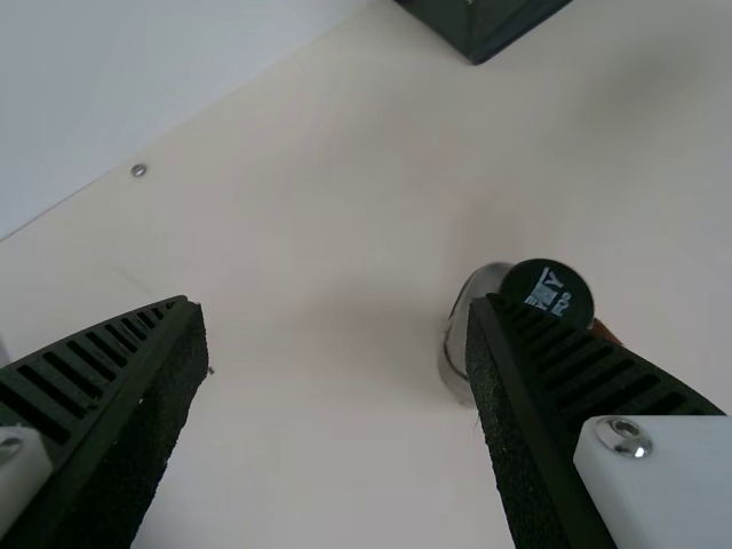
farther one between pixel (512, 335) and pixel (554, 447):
pixel (512, 335)
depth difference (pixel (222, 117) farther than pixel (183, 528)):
12.1 centimeters
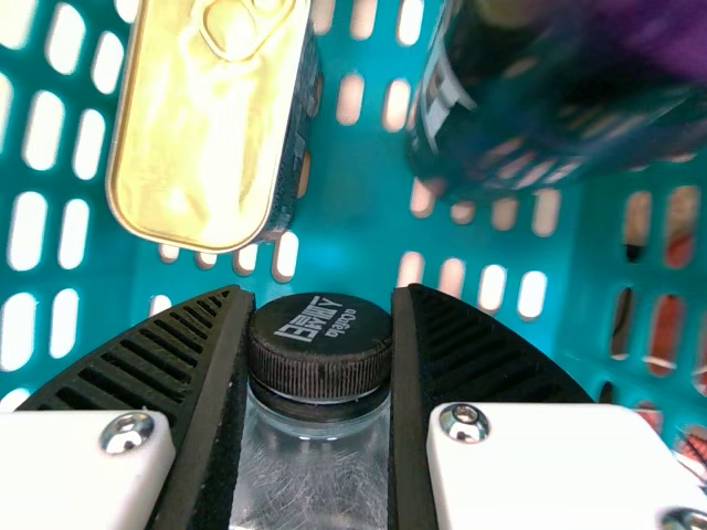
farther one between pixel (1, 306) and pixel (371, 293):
pixel (371, 293)
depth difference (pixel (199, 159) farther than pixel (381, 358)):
3.6 centimeters
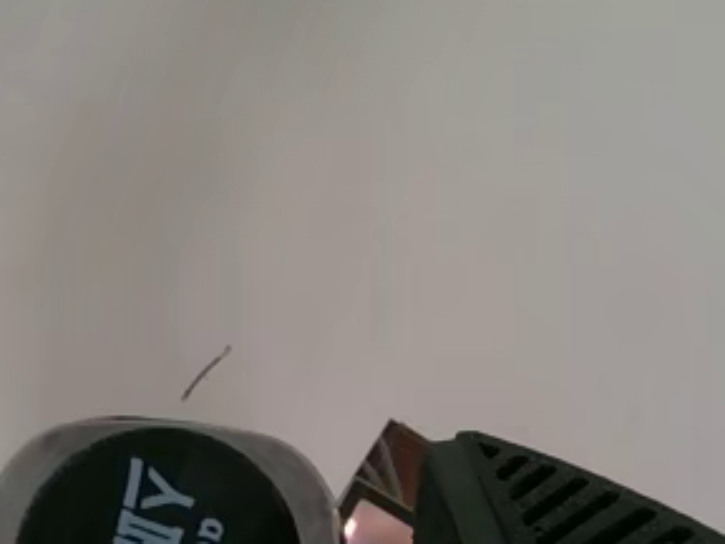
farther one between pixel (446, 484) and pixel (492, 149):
pixel (492, 149)
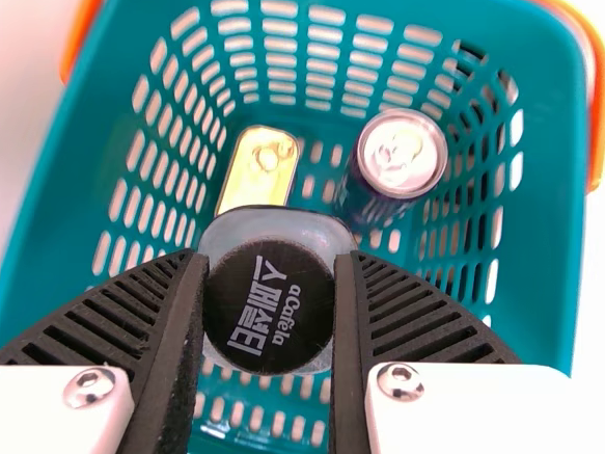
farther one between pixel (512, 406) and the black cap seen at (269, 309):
the black cap seen at (269, 309)
